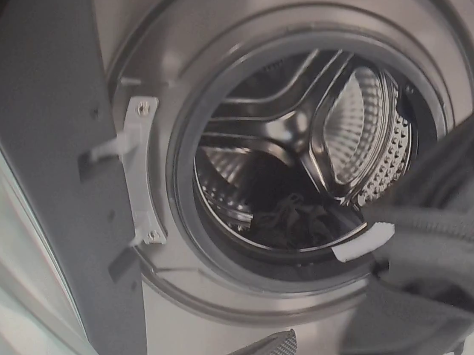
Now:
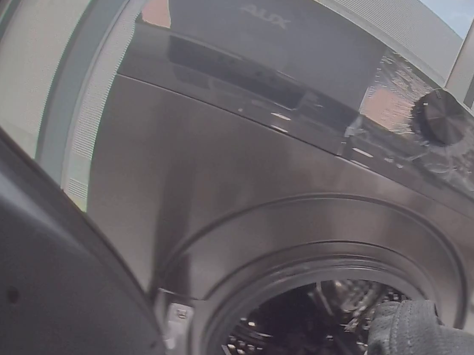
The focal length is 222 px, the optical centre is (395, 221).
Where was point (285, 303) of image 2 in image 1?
[272, 172]
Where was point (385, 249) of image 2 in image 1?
[402, 31]
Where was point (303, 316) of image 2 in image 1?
[293, 187]
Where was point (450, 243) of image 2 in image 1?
[470, 47]
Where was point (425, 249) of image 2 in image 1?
[444, 47]
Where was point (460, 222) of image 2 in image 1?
out of view
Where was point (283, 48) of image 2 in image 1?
out of view
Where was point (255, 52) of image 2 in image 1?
out of view
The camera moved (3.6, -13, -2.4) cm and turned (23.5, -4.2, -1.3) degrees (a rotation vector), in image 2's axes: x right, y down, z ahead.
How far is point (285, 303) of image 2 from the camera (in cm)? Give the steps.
In image 1: (272, 172)
Lens distortion: too large to triangulate
Depth by eye ≈ 51.0 cm
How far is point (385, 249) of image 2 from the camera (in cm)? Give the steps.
In image 1: (402, 31)
Lens distortion: too large to triangulate
Depth by eye ≈ 25.1 cm
